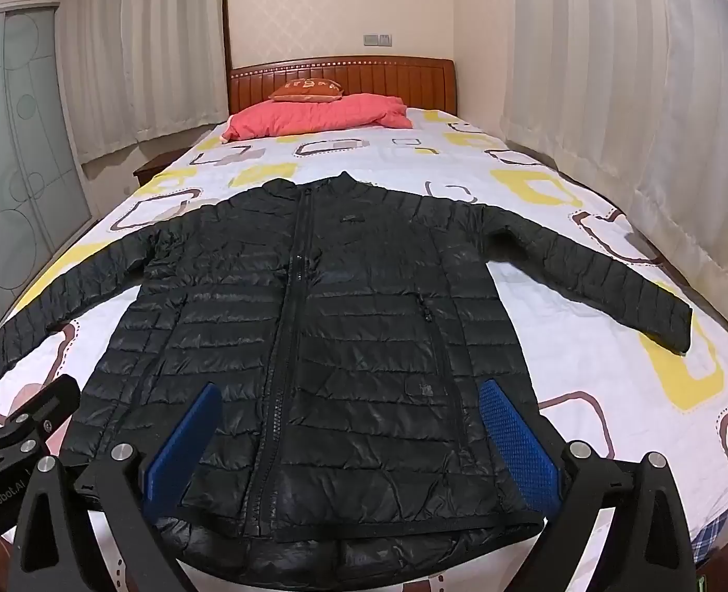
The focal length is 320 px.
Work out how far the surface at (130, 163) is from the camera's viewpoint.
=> Approximately 66.1 inches.
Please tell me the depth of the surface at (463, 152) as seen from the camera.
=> Maybe 39.2 inches.
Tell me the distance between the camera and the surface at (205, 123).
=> The depth is 62.3 inches.
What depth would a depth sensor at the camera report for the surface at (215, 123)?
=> Around 61.7 inches.
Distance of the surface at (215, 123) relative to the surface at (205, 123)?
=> Straight line: 3.5 inches.
